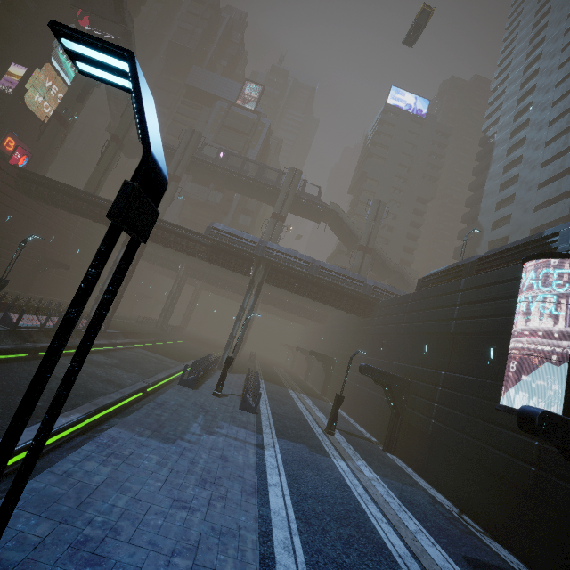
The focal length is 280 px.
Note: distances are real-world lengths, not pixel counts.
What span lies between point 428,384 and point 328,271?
15.3m

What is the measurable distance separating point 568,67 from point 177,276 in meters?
60.9

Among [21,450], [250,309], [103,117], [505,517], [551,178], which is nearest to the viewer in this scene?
[21,450]

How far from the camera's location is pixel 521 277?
1329 cm

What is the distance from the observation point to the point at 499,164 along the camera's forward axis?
41.9 metres

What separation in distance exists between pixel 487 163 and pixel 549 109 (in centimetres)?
954

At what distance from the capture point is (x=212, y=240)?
2984cm

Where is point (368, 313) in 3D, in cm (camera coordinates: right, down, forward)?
(896, 302, 3066)

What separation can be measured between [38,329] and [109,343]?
616cm

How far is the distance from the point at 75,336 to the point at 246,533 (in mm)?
22367

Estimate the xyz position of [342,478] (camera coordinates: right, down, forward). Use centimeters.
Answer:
(237, 798, 1173)

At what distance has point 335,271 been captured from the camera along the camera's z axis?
30281mm

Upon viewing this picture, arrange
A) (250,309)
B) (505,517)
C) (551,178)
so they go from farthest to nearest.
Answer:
1. (551,178)
2. (250,309)
3. (505,517)

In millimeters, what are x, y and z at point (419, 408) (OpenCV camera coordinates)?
(8389, 7669, 17719)

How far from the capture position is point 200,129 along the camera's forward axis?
62438mm

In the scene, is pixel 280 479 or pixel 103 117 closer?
pixel 280 479

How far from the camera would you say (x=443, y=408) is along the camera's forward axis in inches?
620

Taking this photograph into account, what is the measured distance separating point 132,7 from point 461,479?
74.7 meters

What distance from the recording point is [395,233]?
60.3m

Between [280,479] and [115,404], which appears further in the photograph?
[115,404]

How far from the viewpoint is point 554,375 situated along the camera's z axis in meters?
11.1

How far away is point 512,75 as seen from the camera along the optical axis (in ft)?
153

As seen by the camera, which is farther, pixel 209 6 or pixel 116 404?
pixel 209 6
